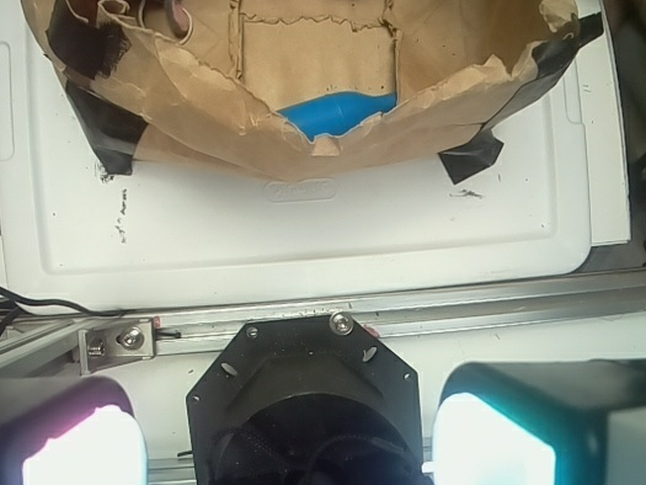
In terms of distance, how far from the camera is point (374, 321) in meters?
0.29

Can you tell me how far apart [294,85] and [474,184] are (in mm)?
146

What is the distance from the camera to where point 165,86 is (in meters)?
0.15

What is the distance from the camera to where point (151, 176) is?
27.6cm

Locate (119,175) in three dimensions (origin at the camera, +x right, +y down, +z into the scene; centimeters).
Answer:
(-14.2, -4.8, 27.2)

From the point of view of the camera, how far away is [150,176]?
27.6 centimetres

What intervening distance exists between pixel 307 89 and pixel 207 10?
8.9cm

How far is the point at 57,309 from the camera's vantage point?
0.856 ft

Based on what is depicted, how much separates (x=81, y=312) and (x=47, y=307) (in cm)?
2.6

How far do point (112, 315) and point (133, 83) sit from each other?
176 mm

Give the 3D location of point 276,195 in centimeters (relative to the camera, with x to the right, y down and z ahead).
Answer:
(-3.2, -3.3, 28.6)

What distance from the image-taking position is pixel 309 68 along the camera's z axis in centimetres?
28.3

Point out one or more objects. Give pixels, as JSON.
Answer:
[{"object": "white tray", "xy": [272, 223]}]

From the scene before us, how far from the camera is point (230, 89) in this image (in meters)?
0.15

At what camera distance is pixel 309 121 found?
25.8 centimetres
